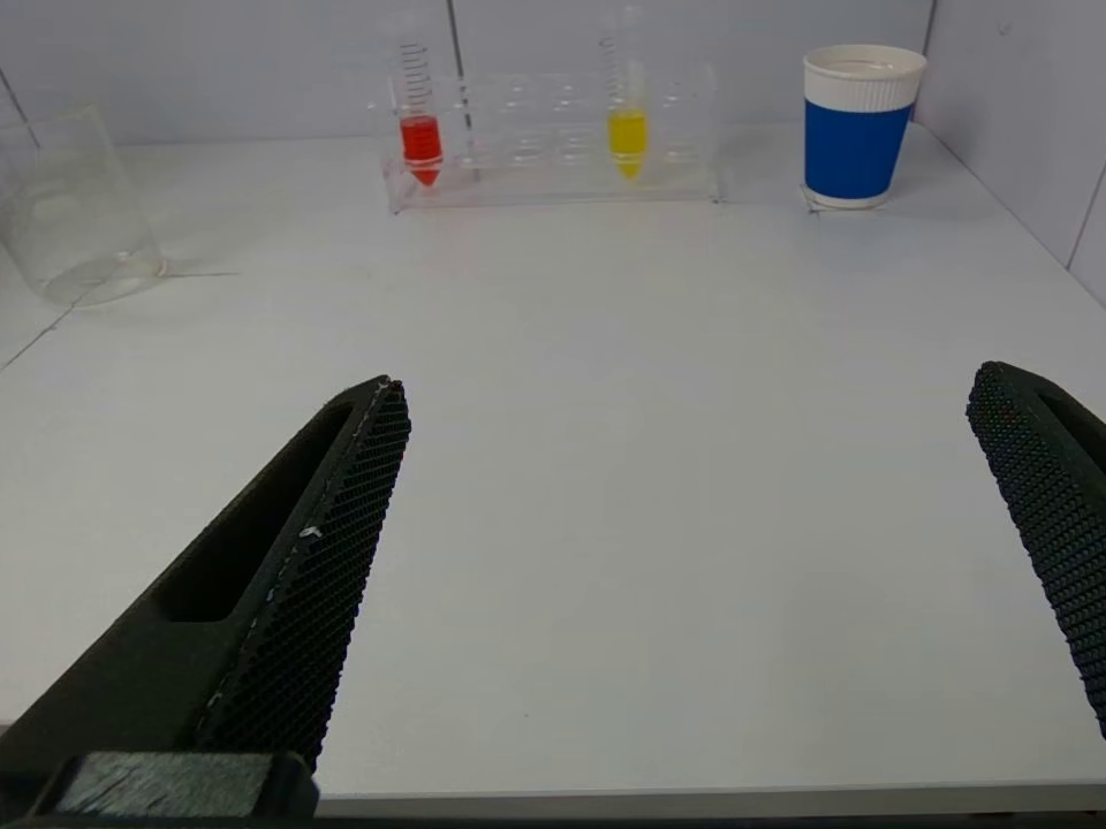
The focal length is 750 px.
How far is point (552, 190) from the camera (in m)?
0.55
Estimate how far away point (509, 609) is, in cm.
26.2
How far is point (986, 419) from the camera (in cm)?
11.8
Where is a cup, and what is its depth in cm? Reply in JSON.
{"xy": [863, 78], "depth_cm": 45.5}
